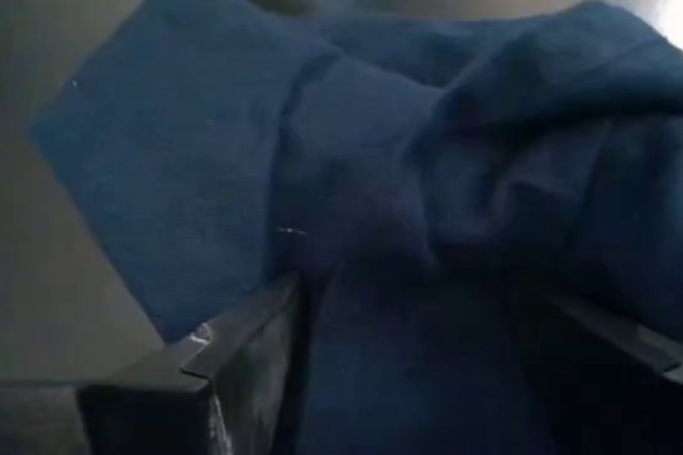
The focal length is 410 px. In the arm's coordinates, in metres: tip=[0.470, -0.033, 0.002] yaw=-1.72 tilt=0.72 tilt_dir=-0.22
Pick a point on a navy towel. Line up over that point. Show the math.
Navy towel: at (391, 190)
Going straight down, the gripper lands at: (414, 298)
Offset right in the picture ~ -0.009 m
Offset up in the picture ~ 0.023 m
Picture right, in the arm's axes = (cos(yaw), sin(yaw)) = (cos(-1.72), sin(-1.72)) = (-0.149, -0.989)
Picture up, in the arm's axes = (-sin(yaw), cos(yaw)) = (0.989, -0.149)
Move = offset right * picture right + offset up * picture up = -0.009 * (-0.149, -0.989) + 0.023 * (0.989, -0.149) = (0.024, 0.005) m
New position = tip + move = (0.470, -0.033) + (0.024, 0.005) = (0.494, -0.028) m
Length of the move = sqrt(0.024**2 + 0.005**2) = 0.025 m
Lined up before moving (within 0.02 m)? 0.025 >= 0.02, so no
